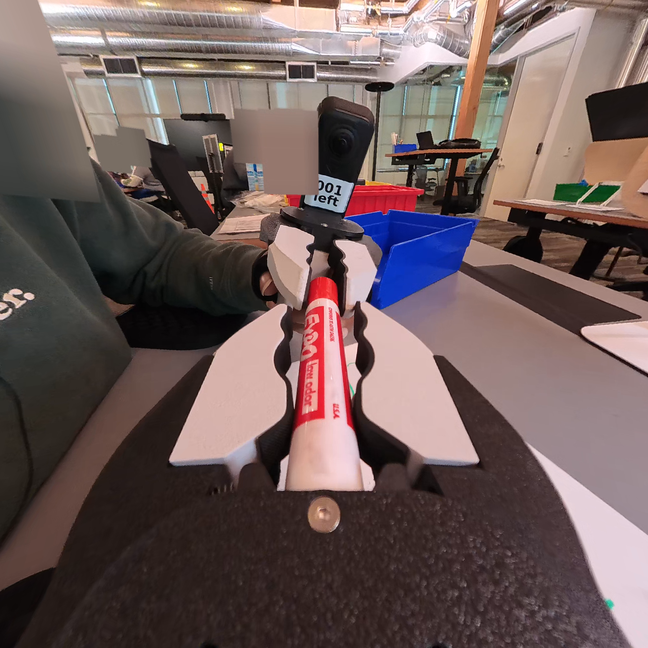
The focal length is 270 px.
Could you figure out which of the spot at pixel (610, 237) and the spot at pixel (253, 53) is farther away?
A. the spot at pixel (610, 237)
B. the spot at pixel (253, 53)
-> B
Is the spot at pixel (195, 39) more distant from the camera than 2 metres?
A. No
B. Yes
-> B
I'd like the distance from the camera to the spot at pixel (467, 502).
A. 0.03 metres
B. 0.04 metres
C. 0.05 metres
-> C
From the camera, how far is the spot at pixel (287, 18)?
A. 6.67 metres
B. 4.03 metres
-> B
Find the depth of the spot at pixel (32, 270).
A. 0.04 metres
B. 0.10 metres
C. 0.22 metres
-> C
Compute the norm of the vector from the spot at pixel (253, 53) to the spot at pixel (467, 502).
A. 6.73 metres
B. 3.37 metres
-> A
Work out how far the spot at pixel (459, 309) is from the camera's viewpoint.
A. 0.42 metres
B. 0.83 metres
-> A
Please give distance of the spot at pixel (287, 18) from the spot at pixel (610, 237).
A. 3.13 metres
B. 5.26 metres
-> B
